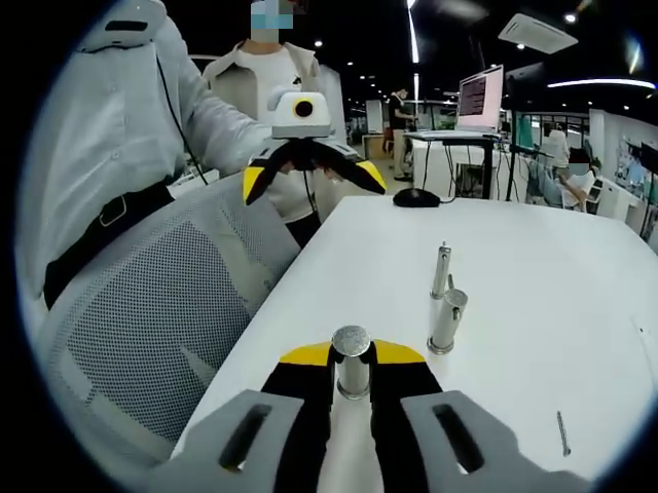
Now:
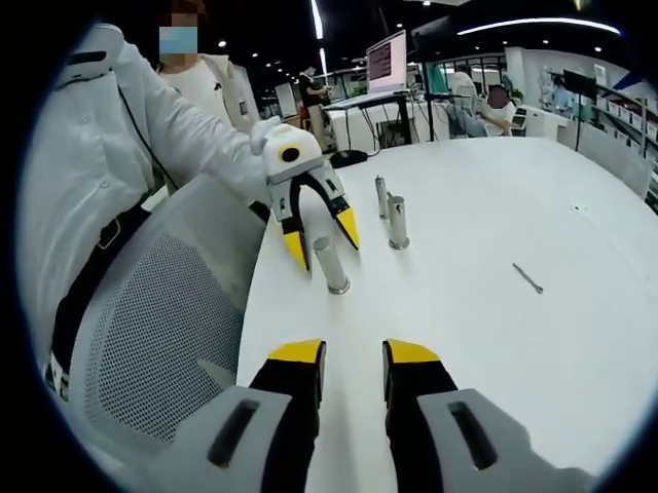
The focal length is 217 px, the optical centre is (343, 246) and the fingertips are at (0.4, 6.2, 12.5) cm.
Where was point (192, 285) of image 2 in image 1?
[203, 278]
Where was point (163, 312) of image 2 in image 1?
[160, 299]
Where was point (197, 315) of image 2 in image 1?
[198, 308]
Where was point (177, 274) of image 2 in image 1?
[186, 267]
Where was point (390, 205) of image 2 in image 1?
[447, 299]
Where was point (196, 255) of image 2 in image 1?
[217, 250]
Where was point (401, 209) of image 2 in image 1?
[458, 313]
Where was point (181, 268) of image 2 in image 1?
[192, 262]
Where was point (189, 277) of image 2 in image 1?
[202, 271]
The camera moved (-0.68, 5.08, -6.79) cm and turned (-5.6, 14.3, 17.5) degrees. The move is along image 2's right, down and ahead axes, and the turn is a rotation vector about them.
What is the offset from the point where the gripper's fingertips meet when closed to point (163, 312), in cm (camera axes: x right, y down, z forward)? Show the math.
Match in image 1: (160, 299)
Lens distortion: too large to triangulate
Depth by eye: about 17.3 cm
Right of the camera: about -20.3 cm
Down from the camera: about 7.5 cm
From the fingertips = (right, down, depth) - fingertips = (-20.3, 7.5, 17.3) - (0.4, 6.2, 12.5) = (-20.7, 1.3, 4.8) cm
Would the fingertips close on that exact spot? no
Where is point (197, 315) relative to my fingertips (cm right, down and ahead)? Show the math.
Match in image 1: (198, 308)
Lens distortion: too large to triangulate
Depth by eye: about 21.1 cm
Right of the camera: about -17.8 cm
Down from the camera: about 8.4 cm
From the fingertips = (right, down, depth) - fingertips = (-17.8, 8.4, 21.1) - (0.4, 6.2, 12.5) = (-18.2, 2.2, 8.6) cm
Would the fingertips close on that exact spot? no
